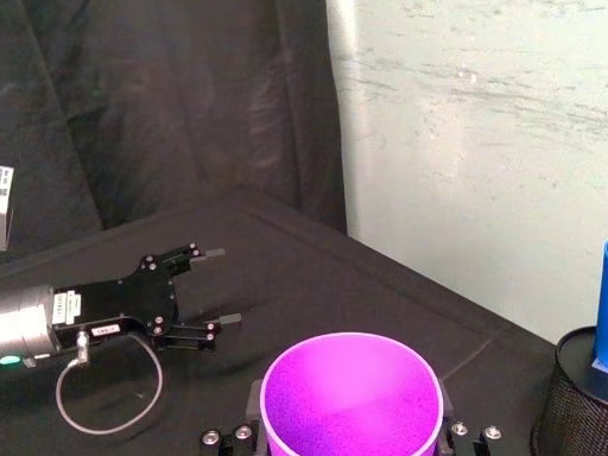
If you measured straight from point (17,429) to point (483,246) with a ruler, what would you get? In millimeters, please. A rough figure will do. The estimated distance from point (483,246) to point (17,429) is 743 millimeters.
If you measured straight from point (529,438) to point (114,404) with a ruler, what would you get? In millimeters, please. A rough figure will do. The estimated distance from point (114,404) to point (529,438) is 375 millimeters.
If you measured straight from point (489,45) to point (301,82) with a ruler, what would you get? In millimeters, please. A rough figure will do. The estimated distance from point (301,82) to point (489,45) is 340 millimeters.
distance from camera to point (489,45)? In millimeters, please. A rough figure will do. The estimated depth of point (489,45) from the camera is 709 millimeters.
So how far away from us is point (17,429) in this picture? In millimeters, please. A rough figure will do. The scene depth at point (17,429) is 433 millimeters.
